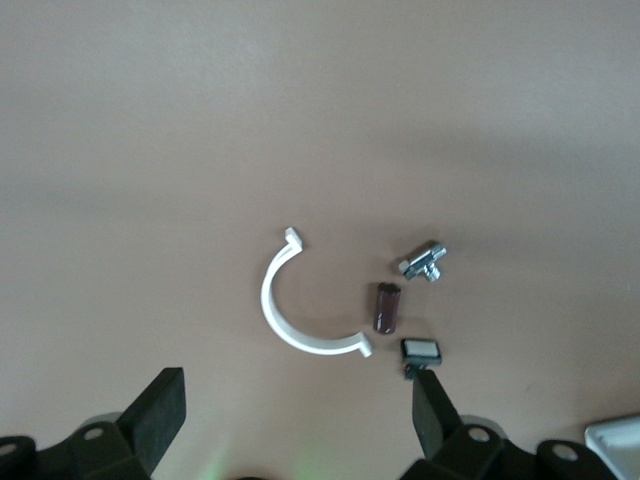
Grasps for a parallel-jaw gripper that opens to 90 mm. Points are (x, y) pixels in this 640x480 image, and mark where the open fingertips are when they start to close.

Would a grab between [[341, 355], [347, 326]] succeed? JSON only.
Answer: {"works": false, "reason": "off_balance"}

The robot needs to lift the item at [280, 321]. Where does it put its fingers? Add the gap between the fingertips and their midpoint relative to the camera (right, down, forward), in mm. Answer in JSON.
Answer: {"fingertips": [[284, 343], [305, 324]], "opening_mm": 43, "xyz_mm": [-38, 122, 525]}

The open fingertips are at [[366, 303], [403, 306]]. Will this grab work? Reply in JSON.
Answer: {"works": true}

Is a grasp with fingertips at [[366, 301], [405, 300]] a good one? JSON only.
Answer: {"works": true}

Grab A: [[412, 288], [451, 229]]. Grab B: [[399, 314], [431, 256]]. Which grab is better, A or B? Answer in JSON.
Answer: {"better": "A", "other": "finger_hits_object"}

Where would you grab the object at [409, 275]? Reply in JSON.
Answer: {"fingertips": [[414, 244], [434, 282]]}

